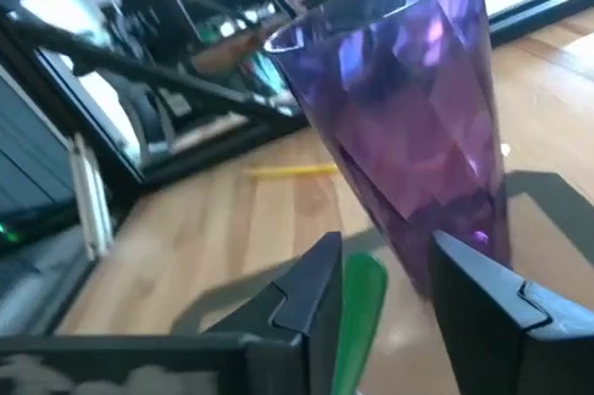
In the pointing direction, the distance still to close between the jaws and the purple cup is 41mm.
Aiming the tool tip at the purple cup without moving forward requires 3mm left and 49mm up.
